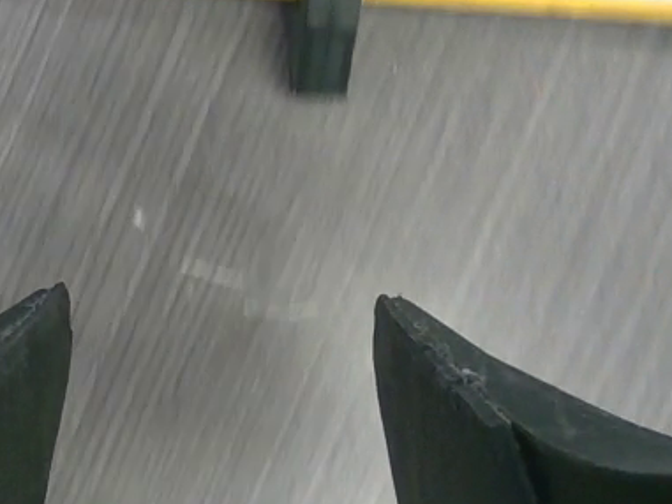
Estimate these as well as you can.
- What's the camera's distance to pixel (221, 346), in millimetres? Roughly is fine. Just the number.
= 207
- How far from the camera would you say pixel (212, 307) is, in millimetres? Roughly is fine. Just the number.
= 206
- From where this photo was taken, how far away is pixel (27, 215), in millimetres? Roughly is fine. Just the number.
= 195
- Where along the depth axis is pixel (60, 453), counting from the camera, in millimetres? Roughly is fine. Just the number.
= 201
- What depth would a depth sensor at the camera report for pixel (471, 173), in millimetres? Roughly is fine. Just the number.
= 217
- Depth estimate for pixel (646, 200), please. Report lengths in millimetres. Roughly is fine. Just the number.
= 227
